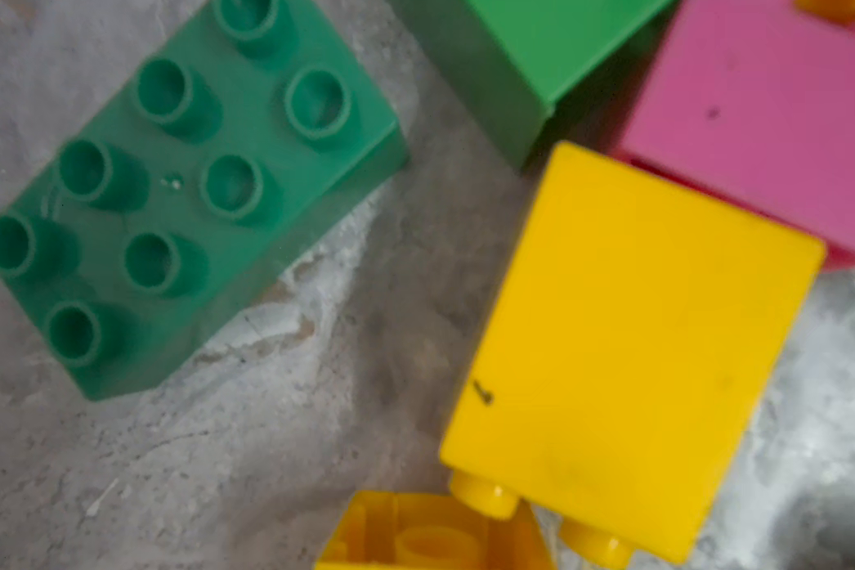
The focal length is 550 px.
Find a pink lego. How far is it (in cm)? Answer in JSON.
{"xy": [801, 115], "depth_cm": 6.0}
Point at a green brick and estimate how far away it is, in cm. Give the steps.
Position in the image: (245, 139)
Edge pixels: (36, 324), (344, 44)
Span in the image = √((344 − 36)² + (324 − 44)²) = 416 px
True span ≈ 6.2 cm
Distance from the camera = focal length × true span / span in the image = 550 × 6.2 / 416 = 8.2 cm
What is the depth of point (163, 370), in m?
0.099
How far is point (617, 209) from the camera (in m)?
0.064
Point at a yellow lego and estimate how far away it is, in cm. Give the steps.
Position in the image: (654, 289)
Edge pixels: (490, 315), (749, 418)
Span in the image = √((749 − 490)² + (418 − 315)²) = 279 px
True span ≈ 3.2 cm
Distance from the camera = focal length × true span / span in the image = 550 × 3.2 / 279 = 6.3 cm
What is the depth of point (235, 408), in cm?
10.4
